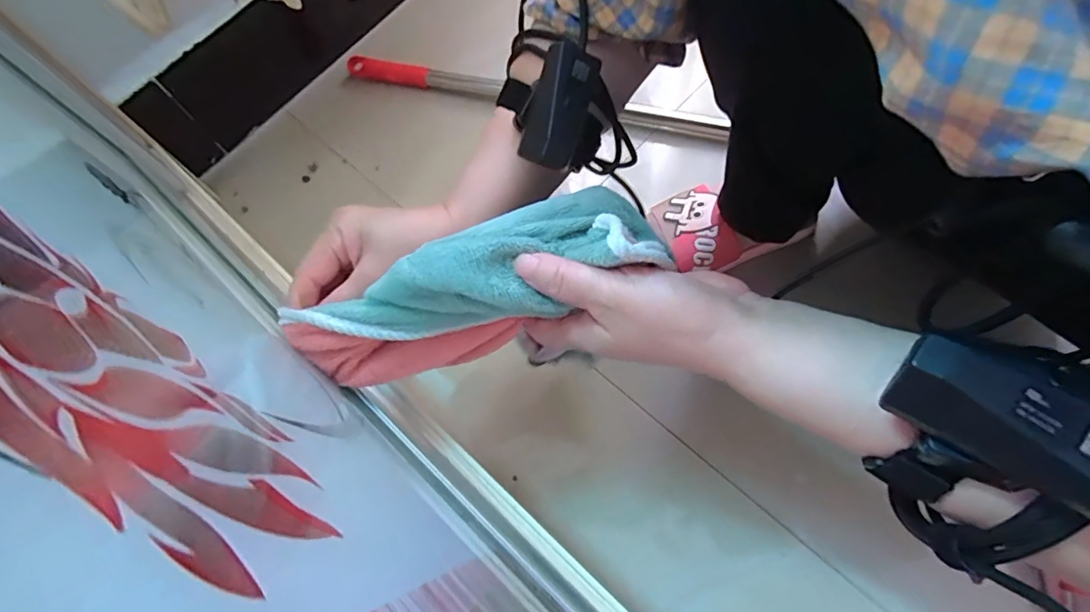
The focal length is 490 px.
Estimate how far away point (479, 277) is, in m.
0.270
